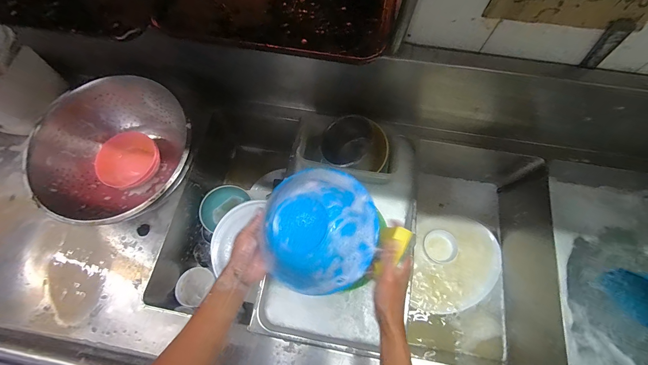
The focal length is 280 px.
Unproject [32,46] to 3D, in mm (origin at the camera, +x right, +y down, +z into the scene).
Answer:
(-704, -327, 675)

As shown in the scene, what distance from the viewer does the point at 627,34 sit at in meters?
0.47

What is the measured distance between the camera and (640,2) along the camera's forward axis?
0.43 m

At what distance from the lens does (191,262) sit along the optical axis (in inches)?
30.29

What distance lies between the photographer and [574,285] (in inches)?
28.67

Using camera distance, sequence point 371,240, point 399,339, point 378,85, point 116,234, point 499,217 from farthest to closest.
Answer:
point 499,217 → point 378,85 → point 116,234 → point 371,240 → point 399,339

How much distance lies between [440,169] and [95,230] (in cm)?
95.2

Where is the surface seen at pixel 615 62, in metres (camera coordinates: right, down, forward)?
(0.563, -0.231, 0.541)

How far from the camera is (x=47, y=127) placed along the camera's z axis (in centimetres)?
59.5

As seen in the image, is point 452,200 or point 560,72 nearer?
point 560,72

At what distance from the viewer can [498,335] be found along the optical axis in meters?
0.76

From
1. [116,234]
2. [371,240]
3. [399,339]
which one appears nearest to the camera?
[399,339]

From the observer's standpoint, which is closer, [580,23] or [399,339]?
[399,339]

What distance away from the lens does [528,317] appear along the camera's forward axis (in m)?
0.70

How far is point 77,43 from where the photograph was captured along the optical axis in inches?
28.95

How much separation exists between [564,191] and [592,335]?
0.38 meters

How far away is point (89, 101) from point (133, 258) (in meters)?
0.37

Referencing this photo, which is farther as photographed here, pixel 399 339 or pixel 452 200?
pixel 452 200

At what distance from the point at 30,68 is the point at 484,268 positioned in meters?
1.28

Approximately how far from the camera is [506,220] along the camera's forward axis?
83.7 centimetres

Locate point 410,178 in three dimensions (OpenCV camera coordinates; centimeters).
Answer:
(21.8, -1.0, 70.5)

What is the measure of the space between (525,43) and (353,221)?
18.88 inches

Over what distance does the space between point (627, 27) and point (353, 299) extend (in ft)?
2.30
